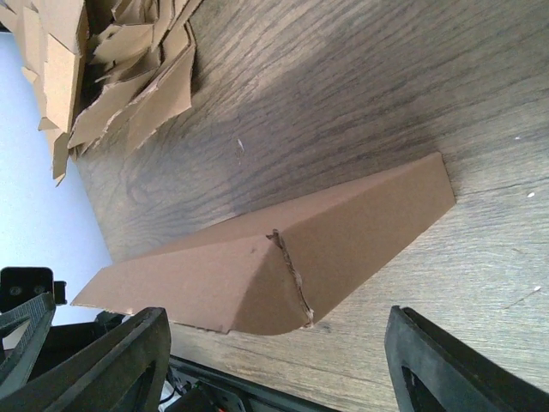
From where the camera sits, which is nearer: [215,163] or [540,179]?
[540,179]

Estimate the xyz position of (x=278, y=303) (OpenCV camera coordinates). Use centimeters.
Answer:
(0.2, 2.7, 9.3)

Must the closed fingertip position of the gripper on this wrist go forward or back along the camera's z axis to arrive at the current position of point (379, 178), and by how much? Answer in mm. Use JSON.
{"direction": "forward", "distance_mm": 61}

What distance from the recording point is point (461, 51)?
162 mm

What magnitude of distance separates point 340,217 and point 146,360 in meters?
0.072

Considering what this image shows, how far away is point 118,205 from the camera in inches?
21.97

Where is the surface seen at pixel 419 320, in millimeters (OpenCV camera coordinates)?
(36, 28, 82)

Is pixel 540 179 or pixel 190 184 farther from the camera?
pixel 190 184

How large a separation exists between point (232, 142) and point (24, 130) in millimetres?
612

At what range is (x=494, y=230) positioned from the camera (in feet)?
0.573

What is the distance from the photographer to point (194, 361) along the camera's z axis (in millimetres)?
524

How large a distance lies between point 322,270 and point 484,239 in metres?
0.125

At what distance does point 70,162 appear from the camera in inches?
28.39

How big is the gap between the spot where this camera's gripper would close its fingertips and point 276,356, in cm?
28.9

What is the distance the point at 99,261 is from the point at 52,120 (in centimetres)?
41.2

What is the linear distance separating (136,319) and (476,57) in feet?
0.597

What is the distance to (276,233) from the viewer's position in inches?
3.90

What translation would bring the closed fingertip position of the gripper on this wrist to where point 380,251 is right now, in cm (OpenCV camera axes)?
(3.9, -1.7, 3.1)

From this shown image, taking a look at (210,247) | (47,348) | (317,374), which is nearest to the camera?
(210,247)

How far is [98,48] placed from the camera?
324 mm

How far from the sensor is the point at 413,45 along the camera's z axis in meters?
0.177

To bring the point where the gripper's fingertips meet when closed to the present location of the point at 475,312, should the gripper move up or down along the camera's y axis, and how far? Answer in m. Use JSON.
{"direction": "down", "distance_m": 0.028}

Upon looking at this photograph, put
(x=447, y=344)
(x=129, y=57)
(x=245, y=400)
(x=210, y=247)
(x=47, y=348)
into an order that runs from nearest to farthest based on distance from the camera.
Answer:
(x=447, y=344) → (x=210, y=247) → (x=47, y=348) → (x=129, y=57) → (x=245, y=400)

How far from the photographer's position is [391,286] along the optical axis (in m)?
0.229

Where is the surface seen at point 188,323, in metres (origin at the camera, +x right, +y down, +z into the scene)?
(-0.025, 0.035, 0.098)
